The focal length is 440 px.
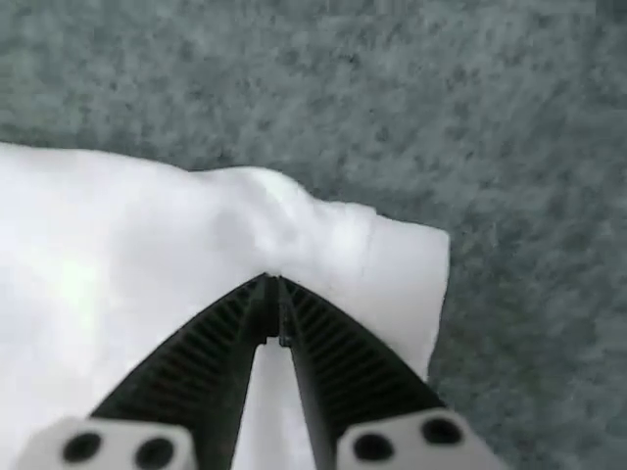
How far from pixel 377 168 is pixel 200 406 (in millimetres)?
66

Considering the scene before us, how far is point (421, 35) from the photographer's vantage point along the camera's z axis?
102 millimetres

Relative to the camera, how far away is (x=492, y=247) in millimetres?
115

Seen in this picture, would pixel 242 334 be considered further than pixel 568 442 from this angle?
No

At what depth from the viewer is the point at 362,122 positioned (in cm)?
10.7

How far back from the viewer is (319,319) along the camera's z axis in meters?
0.108

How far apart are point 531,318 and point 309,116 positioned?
0.261ft

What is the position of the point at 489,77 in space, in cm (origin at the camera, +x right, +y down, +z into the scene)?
(4.3, -3.5, 10.5)

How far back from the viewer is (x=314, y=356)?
0.098 metres

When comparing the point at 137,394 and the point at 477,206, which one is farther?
the point at 477,206

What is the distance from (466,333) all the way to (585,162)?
0.172ft

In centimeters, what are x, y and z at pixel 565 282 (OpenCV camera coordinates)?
(6.8, 1.4, 11.8)

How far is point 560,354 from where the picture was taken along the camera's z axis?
12.3 centimetres

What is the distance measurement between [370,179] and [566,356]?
75 millimetres

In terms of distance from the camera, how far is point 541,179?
11.1cm

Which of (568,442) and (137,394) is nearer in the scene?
(137,394)

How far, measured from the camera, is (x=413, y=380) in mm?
91

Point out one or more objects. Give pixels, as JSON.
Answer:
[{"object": "white shirt", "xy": [146, 255]}]
